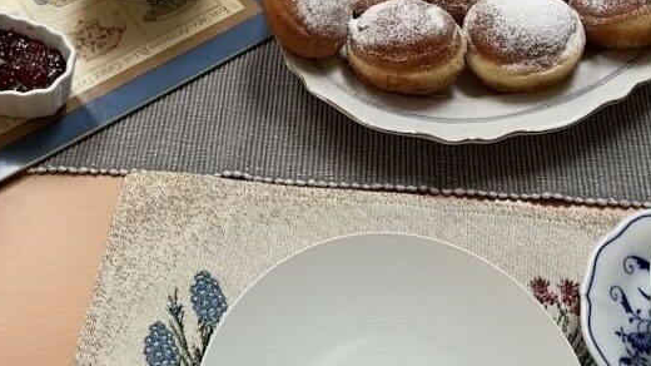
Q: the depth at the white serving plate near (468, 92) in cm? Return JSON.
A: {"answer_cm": 98.6}
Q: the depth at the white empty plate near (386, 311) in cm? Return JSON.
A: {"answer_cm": 85.8}
